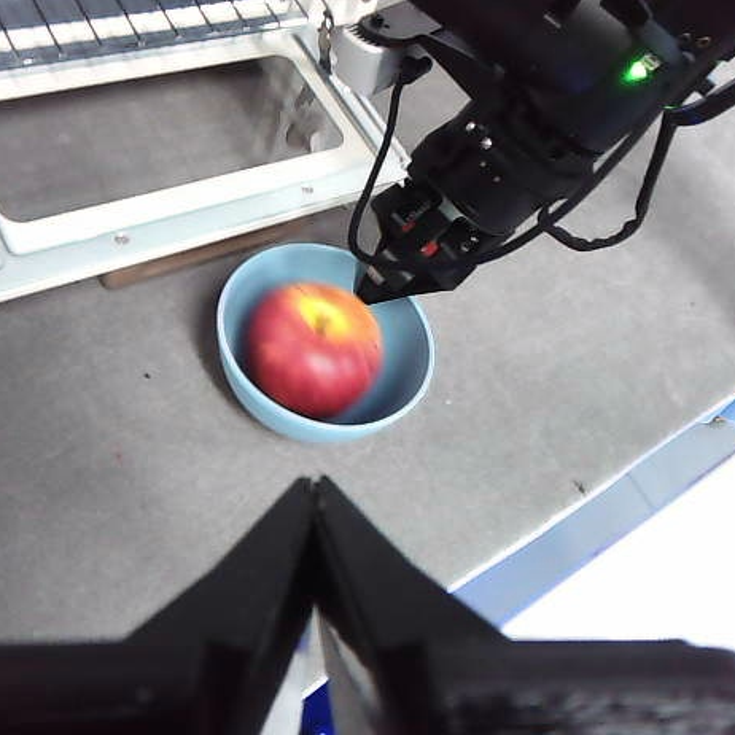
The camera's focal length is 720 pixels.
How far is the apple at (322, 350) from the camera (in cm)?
37.6
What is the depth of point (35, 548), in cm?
34.9
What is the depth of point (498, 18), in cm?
26.7
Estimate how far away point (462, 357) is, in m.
0.47
